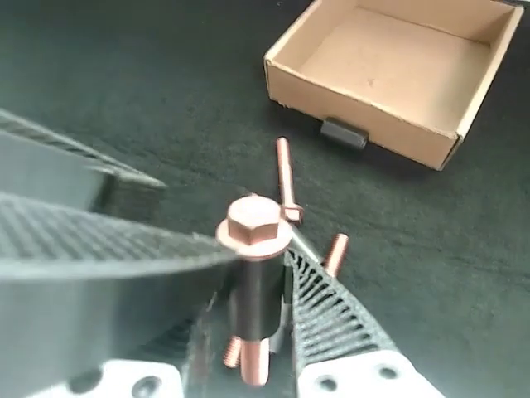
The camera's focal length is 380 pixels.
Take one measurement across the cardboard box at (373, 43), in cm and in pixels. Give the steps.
Real span ≈ 15.6 cm
Endpoints: (302, 14), (486, 91)
Span in pixels = √((486 - 302)² + (91 - 14)²) = 199 px
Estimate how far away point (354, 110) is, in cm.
28.1
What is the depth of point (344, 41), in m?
0.359
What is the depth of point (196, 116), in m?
0.341
